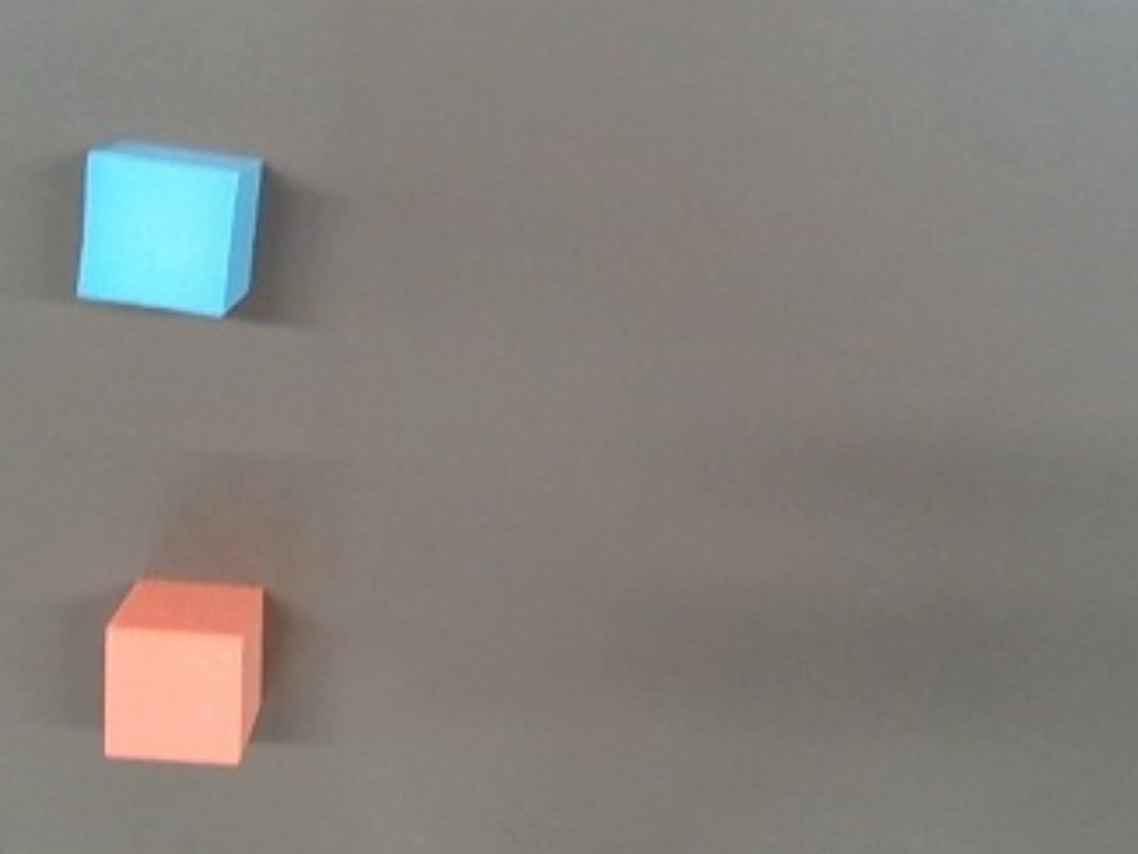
Which way should the camera pan to push the blue block at pixel <166, 208> out of the frame as quickly as possible: left or right?
(A) right (B) left
(A) right
Which half of a non-mirrored copy of this photo contains the orange block at pixel <183, 638>, left or right?
(A) left (B) right
(A) left
